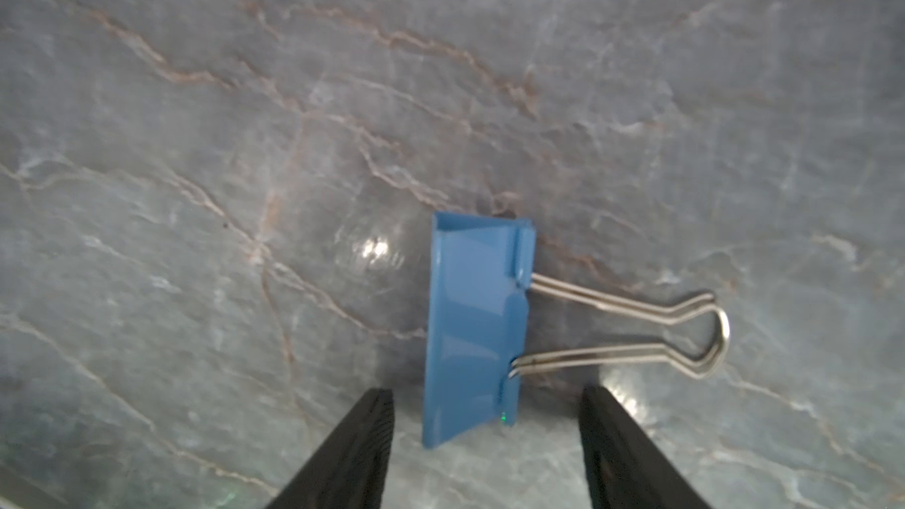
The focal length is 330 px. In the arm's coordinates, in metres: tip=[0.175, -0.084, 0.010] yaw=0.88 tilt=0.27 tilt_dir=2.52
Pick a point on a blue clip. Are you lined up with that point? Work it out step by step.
Blue clip: pixel (474, 325)
Where the gripper would land: (479, 404)
Gap right in the image ~ -0.001 m
Gap up in the image ~ 0.028 m
Image right, in the arm's axes = (cos(yaw), sin(yaw)) = (cos(0.88), sin(0.88)) = (0.637, 0.771)
Image up, in the arm's axes = (-sin(yaw), cos(yaw)) = (-0.771, 0.637)
Move = gap right * image right + gap up * image up = -0.001 * (0.637, 0.771) + 0.028 * (-0.771, 0.637) = (-0.022, 0.017) m
New position = tip + move = (0.175, -0.084) + (-0.022, 0.017) = (0.153, -0.067) m
Length of the move = sqrt((-0.022)**2 + 0.017**2) = 0.028 m
Lined up (within 0.02 m)? 0.028 >= 0.02, so no
